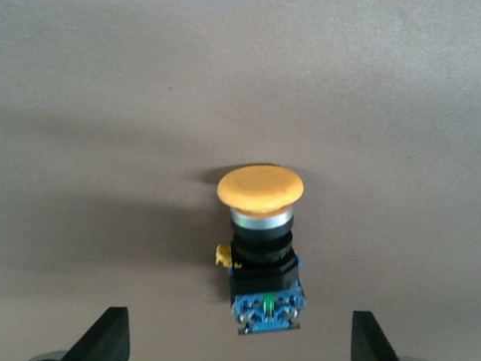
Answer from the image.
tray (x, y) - Not in frame
pixel of the button - <260, 253>
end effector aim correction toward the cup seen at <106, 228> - Cup not visible
